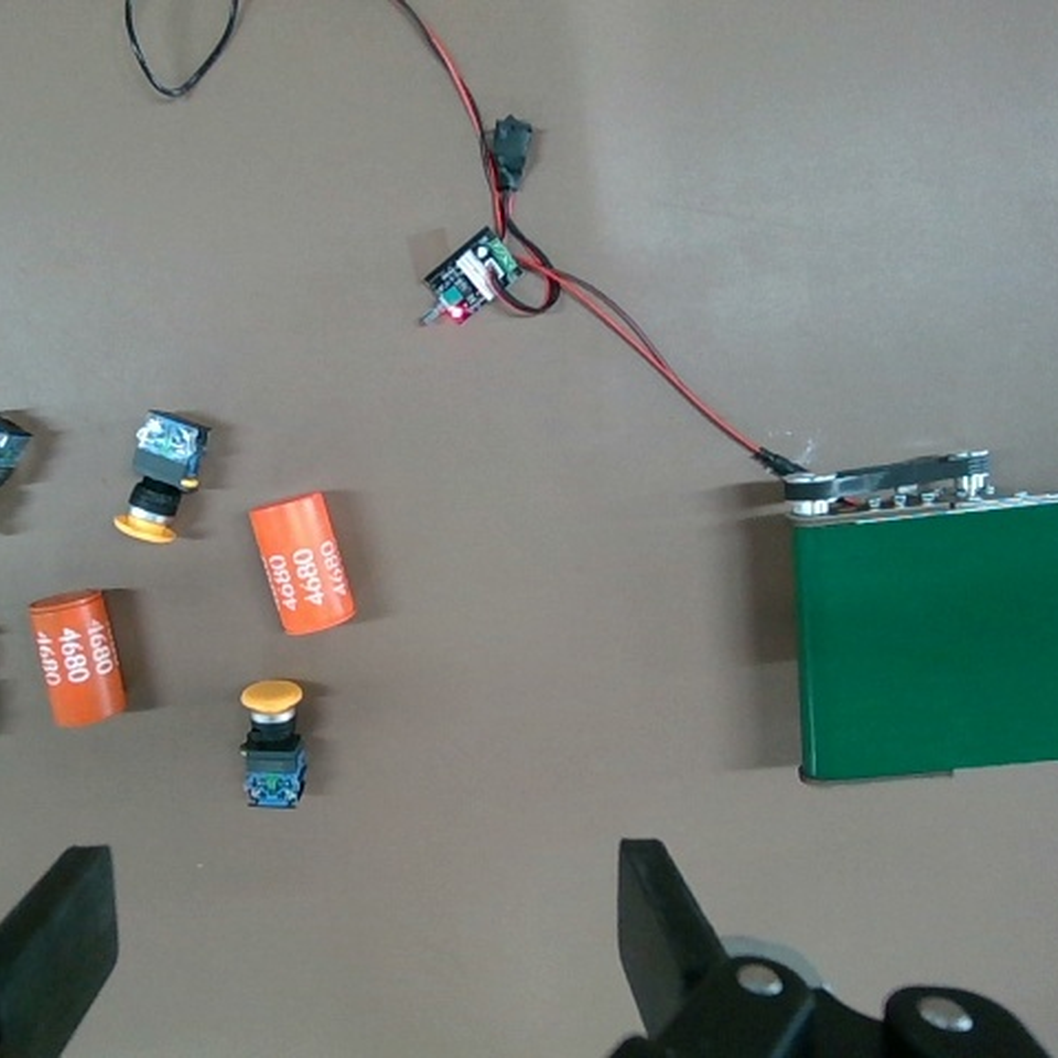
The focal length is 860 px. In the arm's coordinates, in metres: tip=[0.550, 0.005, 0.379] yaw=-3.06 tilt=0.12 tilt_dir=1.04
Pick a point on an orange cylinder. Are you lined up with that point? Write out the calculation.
Orange cylinder: at (73, 633)
Where the gripper would land: (449, 525)
Gap right in the image ≈ -0.235 m
Gap up in the image ≈ -0.059 m
Image right, in the arm's axes = (cos(yaw), sin(yaw)) = (cos(-3.06), sin(-3.06)) = (-0.997, -0.082)
Image up, in the arm's axes = (-sin(yaw), cos(yaw)) = (0.082, -0.997)
Move = gap right * image right + gap up * image up = -0.235 * (-0.997, -0.082) + (-0.059) * (0.082, -0.997) = (0.229, 0.078) m
Target = tip + move = (0.550, 0.005) + (0.229, 0.078) = (0.779, 0.083) m
Distance to move = sqrt(0.229^2 + 0.078^2) = 0.242 m
Lined up (within 0.02 m)? 0.242 >= 0.02, so no
